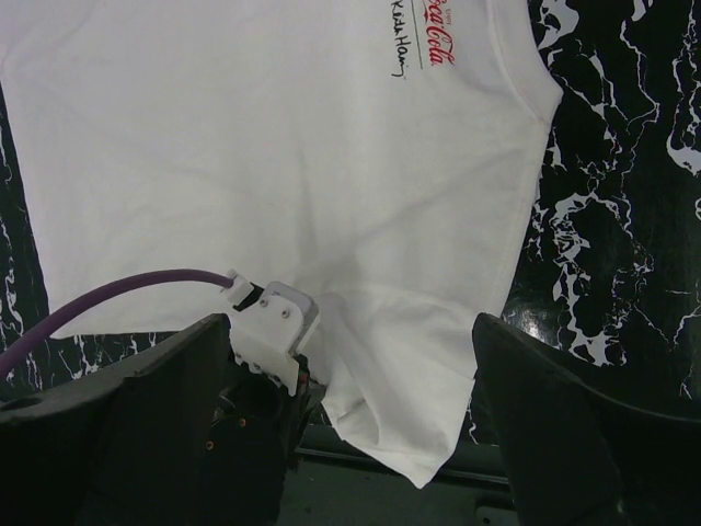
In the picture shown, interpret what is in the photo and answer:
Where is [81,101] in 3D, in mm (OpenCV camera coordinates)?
(-331, -201, 513)

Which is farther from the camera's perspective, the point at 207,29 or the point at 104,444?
the point at 207,29

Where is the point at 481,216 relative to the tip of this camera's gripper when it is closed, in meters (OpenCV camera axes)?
(0.107, -0.062, 0.207)

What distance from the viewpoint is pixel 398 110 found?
1.213 ft

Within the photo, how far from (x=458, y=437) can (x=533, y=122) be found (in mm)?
280

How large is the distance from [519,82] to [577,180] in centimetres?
8.8

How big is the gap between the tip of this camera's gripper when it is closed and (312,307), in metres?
0.150

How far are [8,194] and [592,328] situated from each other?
0.738m

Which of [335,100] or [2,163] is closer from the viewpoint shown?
[335,100]

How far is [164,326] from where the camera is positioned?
1.694 feet

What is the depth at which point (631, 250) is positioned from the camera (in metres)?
0.318

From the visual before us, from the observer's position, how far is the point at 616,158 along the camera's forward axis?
1.028 ft

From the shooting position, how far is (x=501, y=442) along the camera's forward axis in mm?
123

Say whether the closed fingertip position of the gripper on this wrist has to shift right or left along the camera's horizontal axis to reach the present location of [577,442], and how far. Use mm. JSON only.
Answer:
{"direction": "right", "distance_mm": 44}

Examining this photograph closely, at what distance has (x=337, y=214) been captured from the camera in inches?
15.97

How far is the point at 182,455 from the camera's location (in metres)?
0.108

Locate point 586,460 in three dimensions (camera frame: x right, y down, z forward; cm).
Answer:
(4.2, 3.5, 7.8)

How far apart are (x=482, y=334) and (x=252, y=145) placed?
35.5 cm

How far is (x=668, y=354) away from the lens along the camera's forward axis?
0.319 m

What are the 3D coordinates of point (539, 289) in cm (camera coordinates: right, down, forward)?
(15.0, 1.8, 34.8)

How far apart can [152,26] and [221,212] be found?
214 mm

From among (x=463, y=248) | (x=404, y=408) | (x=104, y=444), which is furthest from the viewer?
(x=404, y=408)

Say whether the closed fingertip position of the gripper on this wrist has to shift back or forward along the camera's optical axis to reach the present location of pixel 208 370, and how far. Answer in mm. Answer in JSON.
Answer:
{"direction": "back", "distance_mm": 22}

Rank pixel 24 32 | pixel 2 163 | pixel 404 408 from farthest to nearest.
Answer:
pixel 2 163
pixel 24 32
pixel 404 408

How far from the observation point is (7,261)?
0.620 metres

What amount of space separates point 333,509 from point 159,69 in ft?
1.676
